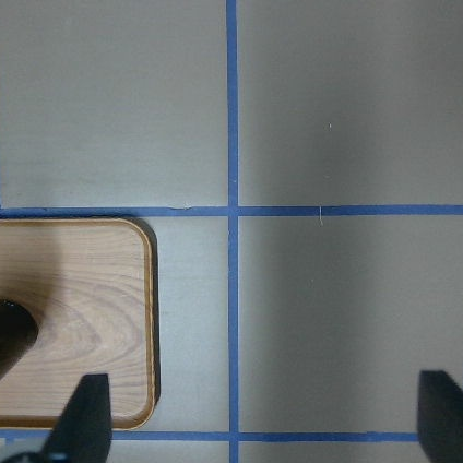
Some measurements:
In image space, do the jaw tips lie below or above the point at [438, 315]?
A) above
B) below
B) below
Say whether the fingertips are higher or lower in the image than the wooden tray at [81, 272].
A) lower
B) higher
A) lower
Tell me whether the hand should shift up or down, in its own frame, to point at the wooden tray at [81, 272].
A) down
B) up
A) down
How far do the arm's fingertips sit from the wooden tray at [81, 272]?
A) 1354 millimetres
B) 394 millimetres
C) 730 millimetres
B) 394 millimetres
